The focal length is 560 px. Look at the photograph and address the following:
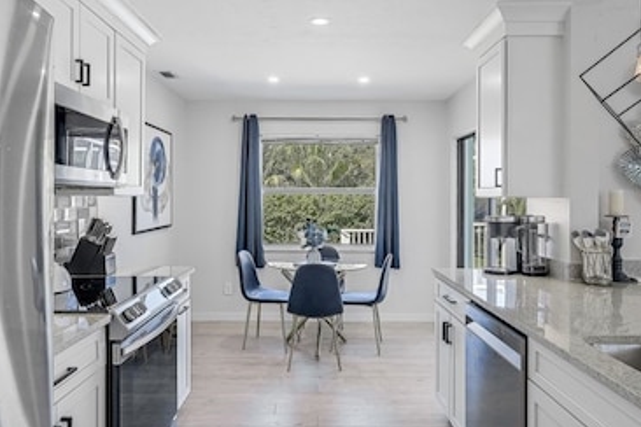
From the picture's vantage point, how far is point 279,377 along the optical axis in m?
4.19

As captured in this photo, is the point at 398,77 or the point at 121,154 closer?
the point at 121,154

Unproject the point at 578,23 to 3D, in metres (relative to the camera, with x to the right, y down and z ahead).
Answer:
(1.38, -1.02, 3.00)

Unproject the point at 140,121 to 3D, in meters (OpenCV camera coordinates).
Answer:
(-1.09, -0.56, 3.40)

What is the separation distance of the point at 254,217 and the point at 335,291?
6.08 ft

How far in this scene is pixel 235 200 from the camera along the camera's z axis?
6089 mm

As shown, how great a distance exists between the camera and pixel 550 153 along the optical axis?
10.3 ft

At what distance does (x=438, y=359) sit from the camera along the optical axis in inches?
135

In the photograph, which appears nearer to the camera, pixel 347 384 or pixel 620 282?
pixel 620 282

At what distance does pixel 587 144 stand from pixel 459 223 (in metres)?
2.82

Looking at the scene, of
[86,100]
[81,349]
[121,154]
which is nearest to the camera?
[81,349]

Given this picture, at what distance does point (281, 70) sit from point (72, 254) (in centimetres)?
232

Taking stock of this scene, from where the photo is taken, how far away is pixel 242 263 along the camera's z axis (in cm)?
509

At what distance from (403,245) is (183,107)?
109 inches

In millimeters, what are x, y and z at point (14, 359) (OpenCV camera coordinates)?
(-556, 266, 1030)

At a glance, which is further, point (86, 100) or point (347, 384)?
point (347, 384)

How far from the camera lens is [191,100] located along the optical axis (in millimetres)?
5993

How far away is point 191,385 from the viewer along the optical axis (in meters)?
4.01

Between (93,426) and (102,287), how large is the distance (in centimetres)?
79

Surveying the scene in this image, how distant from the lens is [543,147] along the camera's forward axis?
3.13 m

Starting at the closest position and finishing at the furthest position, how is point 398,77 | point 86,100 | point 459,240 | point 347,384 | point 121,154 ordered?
point 86,100
point 121,154
point 347,384
point 398,77
point 459,240

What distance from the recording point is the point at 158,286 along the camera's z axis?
279 centimetres

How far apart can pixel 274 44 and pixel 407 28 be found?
36.2 inches
